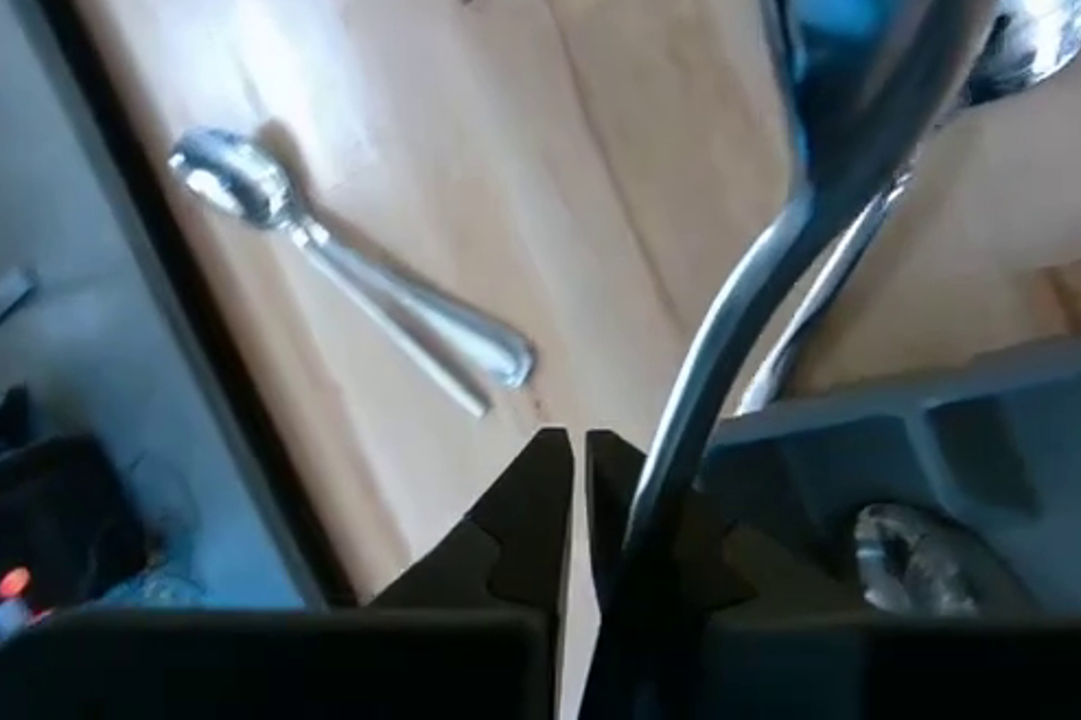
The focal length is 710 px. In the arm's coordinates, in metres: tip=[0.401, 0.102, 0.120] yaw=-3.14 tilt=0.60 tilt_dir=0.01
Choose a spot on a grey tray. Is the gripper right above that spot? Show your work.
Grey tray: at (1047, 445)
Going straight down, the gripper lands at: (796, 276)
Offset right in the picture: about 0.068 m
Offset up in the picture: about -0.035 m
Picture right, in the arm's axes = (cos(yaw), sin(yaw)) = (cos(-3.14), sin(-3.14)) = (-1.000, -0.002)
Picture up, in the arm's axes = (-sin(yaw), cos(yaw)) = (0.002, -1.000)
Move = offset right * picture right + offset up * picture up = 0.068 * (-1.000, -0.002) + (-0.035) * (0.002, -1.000) = (-0.068, 0.035) m
New position = tip + move = (0.401, 0.102) + (-0.068, 0.035) = (0.333, 0.137) m
Distance to move = sqrt((-0.068)^2 + 0.035^2) = 0.076 m
Lined up (within 0.02 m)? 0.076 >= 0.02, so no
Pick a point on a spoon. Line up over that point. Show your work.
Spoon: at (224, 169)
Going straight down, the gripper lands at: (796, 276)
Offset right in the picture: about -0.227 m
Offset up in the picture: about 0.017 m
Picture right, in the arm's axes = (cos(yaw), sin(yaw)) = (cos(-3.14), sin(-3.14)) = (-1.000, -0.002)
Picture up, in the arm's axes = (-sin(yaw), cos(yaw)) = (0.002, -1.000)
Move = offset right * picture right + offset up * picture up = -0.227 * (-1.000, -0.002) + 0.017 * (0.002, -1.000) = (0.227, -0.017) m
New position = tip + move = (0.401, 0.102) + (0.227, -0.017) = (0.628, 0.085) m
Distance to move = sqrt(0.227^2 + (-0.017)^2) = 0.228 m
Lined up before moving (within 0.02 m)? 0.228 >= 0.02, so no
